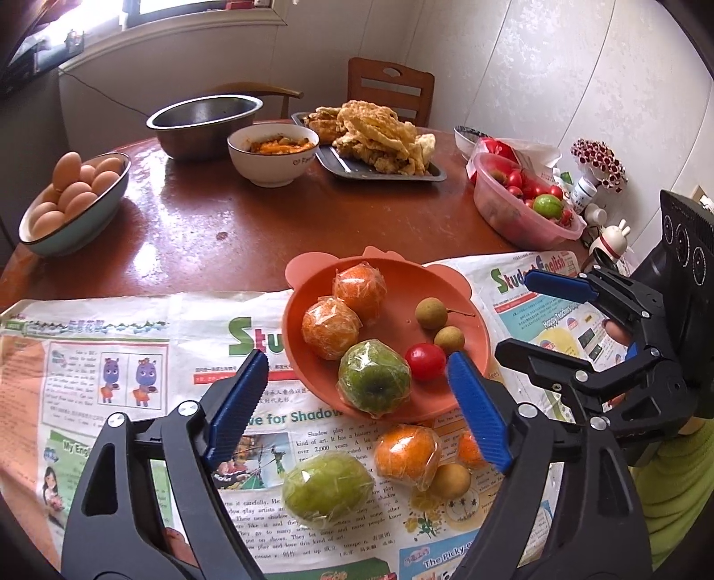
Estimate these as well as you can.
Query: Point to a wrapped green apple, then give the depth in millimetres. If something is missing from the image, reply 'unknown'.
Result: 374,377, 140 millimeters
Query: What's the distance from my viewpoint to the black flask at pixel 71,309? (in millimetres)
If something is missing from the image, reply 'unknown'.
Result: unknown
